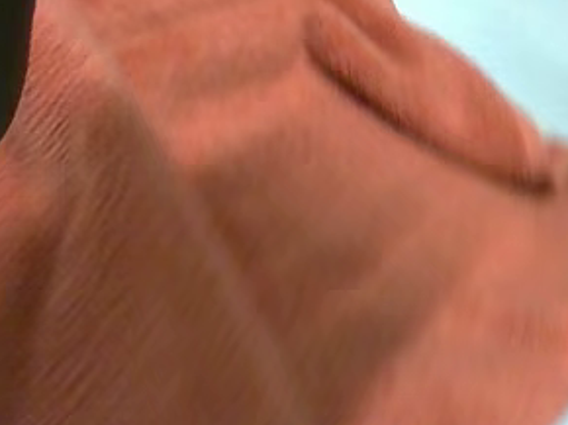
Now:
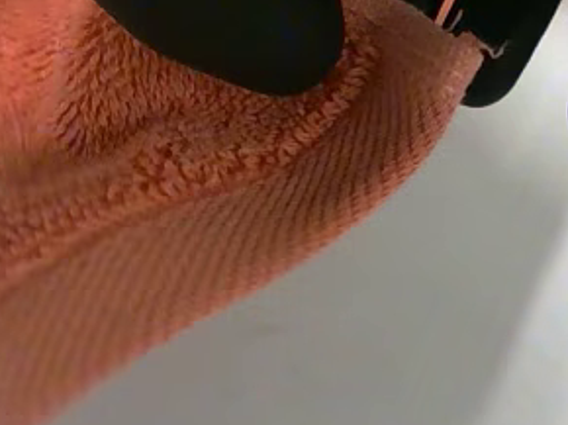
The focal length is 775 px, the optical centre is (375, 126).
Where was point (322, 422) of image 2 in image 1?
out of view
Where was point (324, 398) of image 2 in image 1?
out of view
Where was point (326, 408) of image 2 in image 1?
out of view
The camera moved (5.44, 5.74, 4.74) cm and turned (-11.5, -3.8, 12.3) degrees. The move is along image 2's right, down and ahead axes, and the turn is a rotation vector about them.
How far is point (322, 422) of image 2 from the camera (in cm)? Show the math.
In image 1: out of view, so can't triangulate
Depth ≈ 14.5 cm
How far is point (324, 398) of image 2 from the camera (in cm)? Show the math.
In image 1: out of view, so can't triangulate
Depth ≈ 14.7 cm
